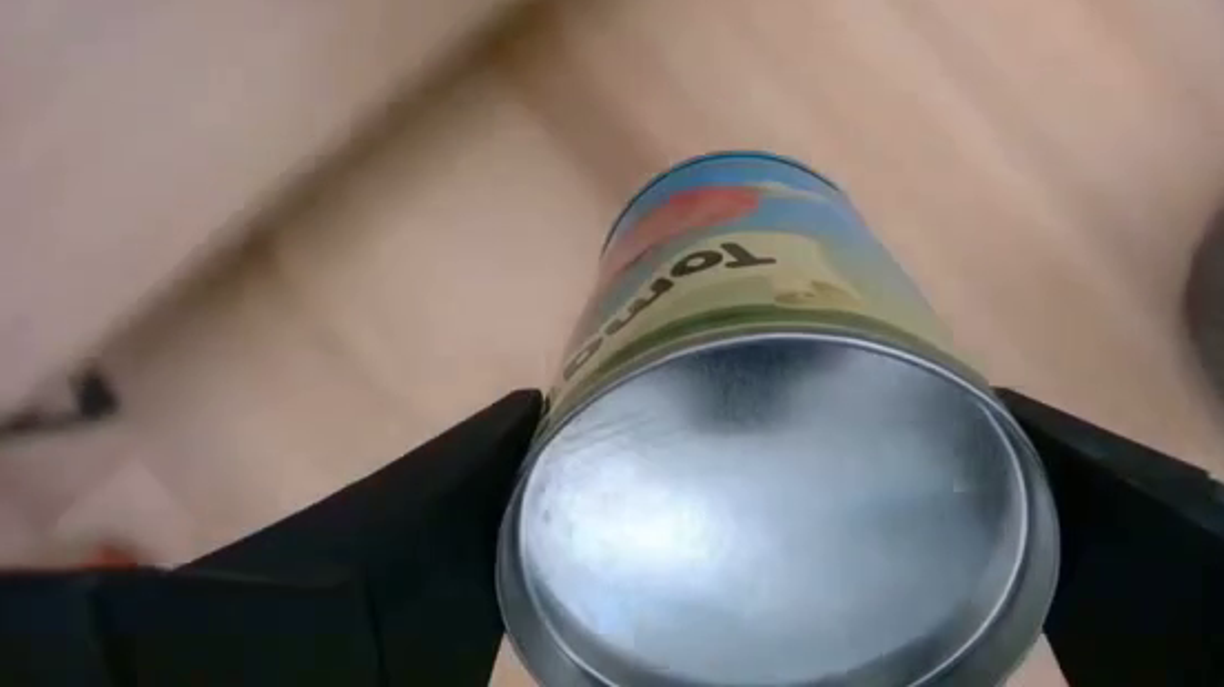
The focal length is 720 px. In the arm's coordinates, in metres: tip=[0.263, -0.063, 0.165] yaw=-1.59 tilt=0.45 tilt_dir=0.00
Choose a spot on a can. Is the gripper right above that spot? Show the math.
Can: pixel (781, 517)
Where the gripper would land: (769, 415)
Offset right in the image ≈ -0.001 m
Offset up in the image ≈ -0.010 m
Image right, in the arm's axes = (cos(yaw), sin(yaw)) = (cos(-1.59), sin(-1.59)) = (-0.019, -1.000)
Image up, in the arm's axes = (-sin(yaw), cos(yaw)) = (1.000, -0.019)
Move = offset right × image right + offset up × image up = -0.001 × (-0.019, -1.000) + (-0.010) × (1.000, -0.019) = (-0.010, 0.001) m
Goal = tip + move = (0.263, -0.063) + (-0.010, 0.001) = (0.253, -0.062) m
Length of the move = √((-0.010)² + 0.001²) = 0.010 m
Lined up (within 0.02 m)? 0.010 < 0.02, so yes
